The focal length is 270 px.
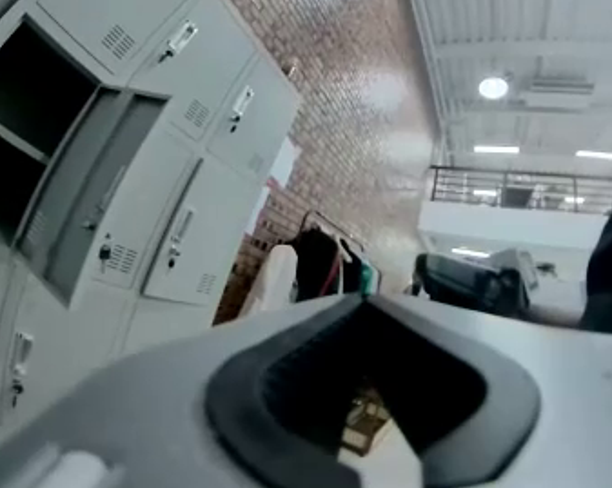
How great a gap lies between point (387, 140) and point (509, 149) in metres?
5.172

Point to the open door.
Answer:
[93, 185]

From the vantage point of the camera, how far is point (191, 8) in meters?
0.568

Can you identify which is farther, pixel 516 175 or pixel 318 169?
pixel 516 175

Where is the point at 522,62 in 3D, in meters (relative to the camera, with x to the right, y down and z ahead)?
(4.260, -3.327, 3.543)

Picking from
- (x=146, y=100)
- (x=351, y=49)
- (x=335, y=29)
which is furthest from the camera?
(x=351, y=49)

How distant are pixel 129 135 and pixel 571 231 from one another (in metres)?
5.763

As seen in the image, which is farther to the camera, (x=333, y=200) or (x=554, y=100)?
(x=554, y=100)

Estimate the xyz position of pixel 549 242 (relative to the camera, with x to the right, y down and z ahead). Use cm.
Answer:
(412.9, 24.2, 375.4)

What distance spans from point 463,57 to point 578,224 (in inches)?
153.03

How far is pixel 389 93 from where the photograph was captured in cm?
283.0

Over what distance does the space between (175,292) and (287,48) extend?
147.7cm

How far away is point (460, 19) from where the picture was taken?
3238mm

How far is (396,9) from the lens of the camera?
2555 millimetres

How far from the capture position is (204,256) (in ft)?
2.848

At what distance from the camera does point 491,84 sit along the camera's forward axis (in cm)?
347.9

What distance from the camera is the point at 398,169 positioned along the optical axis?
3537 millimetres

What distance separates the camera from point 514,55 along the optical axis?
11.117 feet
